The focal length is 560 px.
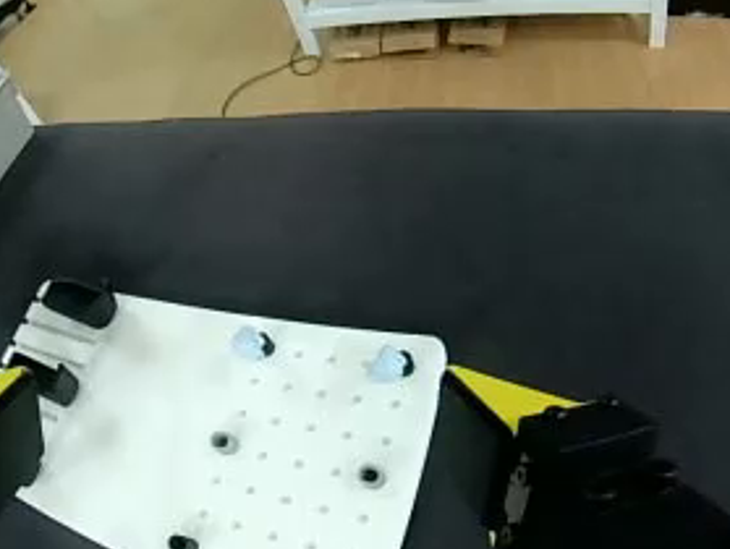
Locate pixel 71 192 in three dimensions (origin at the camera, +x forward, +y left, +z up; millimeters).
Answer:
(443, 261, 69)

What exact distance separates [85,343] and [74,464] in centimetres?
8.6

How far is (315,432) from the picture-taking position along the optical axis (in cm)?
27.5

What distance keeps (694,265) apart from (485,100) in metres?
1.286

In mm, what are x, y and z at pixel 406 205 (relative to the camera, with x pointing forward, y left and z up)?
(350, -27, 43)

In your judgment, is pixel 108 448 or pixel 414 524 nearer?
pixel 414 524

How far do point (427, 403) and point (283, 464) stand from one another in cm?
7.7

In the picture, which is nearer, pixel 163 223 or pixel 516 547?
pixel 516 547

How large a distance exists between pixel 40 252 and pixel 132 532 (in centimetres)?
26.6

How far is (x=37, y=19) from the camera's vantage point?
276.8 centimetres

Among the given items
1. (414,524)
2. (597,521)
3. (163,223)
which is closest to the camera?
(597,521)

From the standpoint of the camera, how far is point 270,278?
0.343 meters

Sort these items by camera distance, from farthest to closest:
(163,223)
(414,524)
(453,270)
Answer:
(163,223), (453,270), (414,524)

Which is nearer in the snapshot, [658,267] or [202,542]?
[202,542]

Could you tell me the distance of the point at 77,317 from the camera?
0.325m

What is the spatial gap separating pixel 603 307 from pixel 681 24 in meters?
1.659

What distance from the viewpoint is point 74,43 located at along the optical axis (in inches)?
93.79

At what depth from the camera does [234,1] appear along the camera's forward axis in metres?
2.157

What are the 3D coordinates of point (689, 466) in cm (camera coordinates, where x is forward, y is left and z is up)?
(22.4, -16.0, -9.8)

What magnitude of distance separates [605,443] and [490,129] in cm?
32.2

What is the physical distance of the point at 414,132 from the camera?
38.4 centimetres

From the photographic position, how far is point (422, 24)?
1.642 metres

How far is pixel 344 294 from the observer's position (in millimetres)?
325
